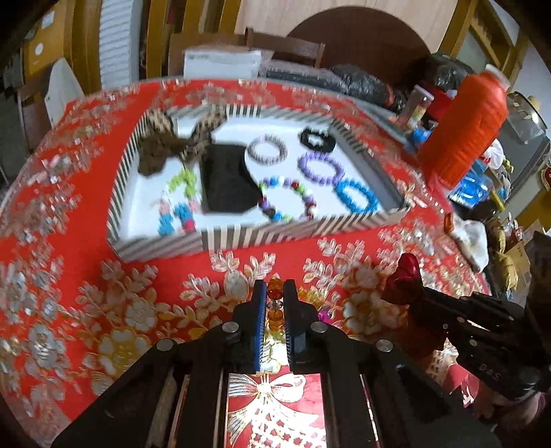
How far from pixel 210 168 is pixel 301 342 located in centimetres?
18.0

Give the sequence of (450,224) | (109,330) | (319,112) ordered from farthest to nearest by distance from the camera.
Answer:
(319,112) > (450,224) > (109,330)

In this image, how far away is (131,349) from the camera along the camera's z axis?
116 millimetres

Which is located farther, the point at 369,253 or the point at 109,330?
the point at 369,253

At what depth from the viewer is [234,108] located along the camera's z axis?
0.925ft

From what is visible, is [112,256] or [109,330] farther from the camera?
[112,256]

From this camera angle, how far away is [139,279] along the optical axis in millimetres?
150

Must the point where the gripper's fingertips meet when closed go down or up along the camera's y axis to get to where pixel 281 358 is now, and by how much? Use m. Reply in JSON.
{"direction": "down", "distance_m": 0.063}

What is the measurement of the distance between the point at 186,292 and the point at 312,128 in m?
0.336

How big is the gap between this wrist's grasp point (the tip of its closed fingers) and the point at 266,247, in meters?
0.071

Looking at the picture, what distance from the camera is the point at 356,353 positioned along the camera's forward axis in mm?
65

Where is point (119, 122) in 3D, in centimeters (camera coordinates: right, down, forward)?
(-28.8, -20.2, 27.2)

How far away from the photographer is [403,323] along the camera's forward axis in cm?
18.1

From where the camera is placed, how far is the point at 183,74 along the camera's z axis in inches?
19.82

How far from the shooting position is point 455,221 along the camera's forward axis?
0.997 feet

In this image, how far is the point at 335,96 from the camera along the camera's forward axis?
55.9cm

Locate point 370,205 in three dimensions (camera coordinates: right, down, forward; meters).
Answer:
(0.127, -0.035, 0.264)

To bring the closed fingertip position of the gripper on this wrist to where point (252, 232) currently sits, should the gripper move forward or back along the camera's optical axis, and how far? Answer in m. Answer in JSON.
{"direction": "forward", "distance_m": 0.037}

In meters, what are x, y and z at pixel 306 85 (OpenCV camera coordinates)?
(0.101, -0.482, 0.573)

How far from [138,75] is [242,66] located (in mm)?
762

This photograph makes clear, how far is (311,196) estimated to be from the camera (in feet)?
0.796

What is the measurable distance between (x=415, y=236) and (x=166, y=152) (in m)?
0.348

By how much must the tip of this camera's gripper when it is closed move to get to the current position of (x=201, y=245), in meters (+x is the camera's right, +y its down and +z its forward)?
(-0.059, -0.024, 0.032)

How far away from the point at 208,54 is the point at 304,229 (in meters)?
0.667

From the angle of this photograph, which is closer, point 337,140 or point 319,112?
point 337,140

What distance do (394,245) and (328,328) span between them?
8.26 inches

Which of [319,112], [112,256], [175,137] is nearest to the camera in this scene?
[112,256]
